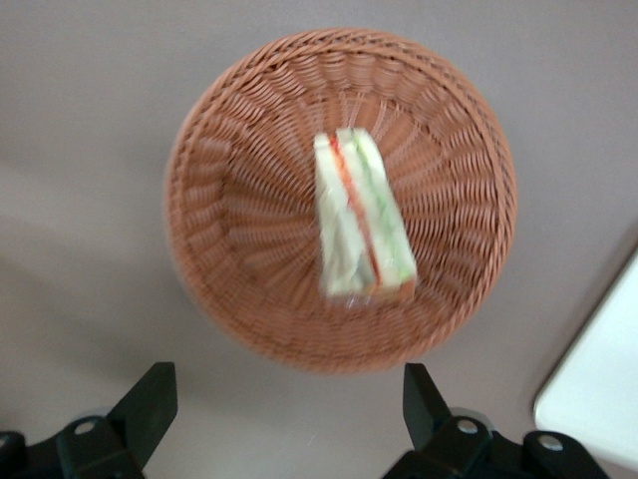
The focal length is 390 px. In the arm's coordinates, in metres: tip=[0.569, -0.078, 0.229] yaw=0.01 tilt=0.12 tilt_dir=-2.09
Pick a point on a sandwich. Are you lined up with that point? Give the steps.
Sandwich: at (369, 261)
Where the gripper would land: (320, 244)
Offset right in the image ≈ 0.038 m
Offset up in the image ≈ 0.015 m (measured in the arm's xy plane; from this camera angle, the point appears below the landing spot)
Image right, in the arm's axes = (cos(yaw), sin(yaw)) = (cos(0.01), sin(0.01)) = (1.000, 0.010)
Image up, in the arm's axes = (-sin(yaw), cos(yaw)) = (-0.010, 1.000)
Move = offset right × image right + offset up × image up = 0.038 × (1.000, 0.010) + 0.015 × (-0.010, 1.000) = (0.038, 0.015) m
New position = tip + move = (0.569, -0.078) + (0.038, 0.015) = (0.607, -0.063) m
Distance to move = √(0.038² + 0.015²) = 0.041 m
Lined up (within 0.02 m)? 0.041 ≥ 0.02, so no
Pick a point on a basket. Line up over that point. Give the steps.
Basket: at (240, 177)
Where the gripper would land: (320, 244)
Offset right in the image ≈ -0.076 m
Offset up in the image ≈ 0.058 m
Image right, in the arm's axes = (cos(yaw), sin(yaw)) = (cos(0.01), sin(0.01)) = (1.000, 0.010)
Image up, in the arm's axes = (-sin(yaw), cos(yaw)) = (-0.010, 1.000)
Move = offset right × image right + offset up × image up = -0.076 × (1.000, 0.010) + 0.058 × (-0.010, 1.000) = (-0.077, 0.057) m
New position = tip + move = (0.569, -0.078) + (-0.077, 0.057) = (0.492, -0.021) m
Distance to move = √((-0.077)² + 0.057²) = 0.096 m
Lined up already (within 0.02 m)? 0.096 ≥ 0.02, so no
